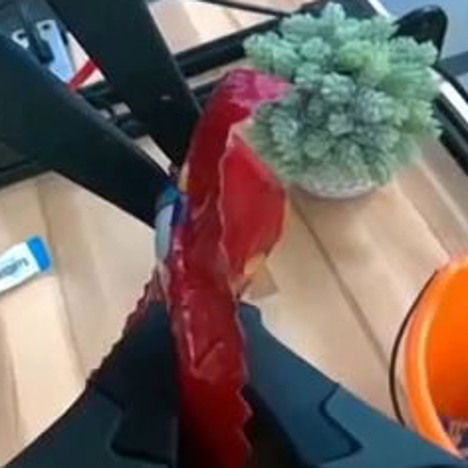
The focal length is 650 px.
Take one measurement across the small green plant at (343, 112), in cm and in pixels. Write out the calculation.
Actual size ~ 14.5 cm
Opposite edges: (343, 6), (343, 195)
Size in the image = 195 - 6 = 189 px
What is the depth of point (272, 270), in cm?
52.7
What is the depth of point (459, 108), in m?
0.567
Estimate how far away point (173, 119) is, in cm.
9.7
